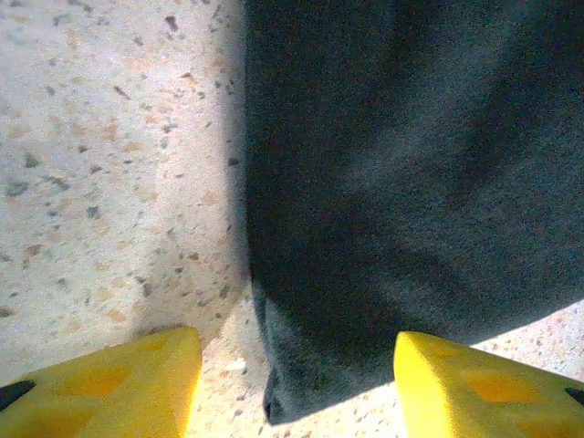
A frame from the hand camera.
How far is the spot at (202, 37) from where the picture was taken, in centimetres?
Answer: Around 9 cm.
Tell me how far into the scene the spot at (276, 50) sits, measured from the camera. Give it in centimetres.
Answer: Around 9 cm.
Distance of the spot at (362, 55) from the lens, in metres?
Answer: Around 0.10 m.
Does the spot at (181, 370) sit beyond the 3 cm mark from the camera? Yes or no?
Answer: Yes.
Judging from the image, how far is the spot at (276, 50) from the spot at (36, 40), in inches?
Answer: Around 2 in.
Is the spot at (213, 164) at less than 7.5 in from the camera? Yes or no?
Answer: Yes.
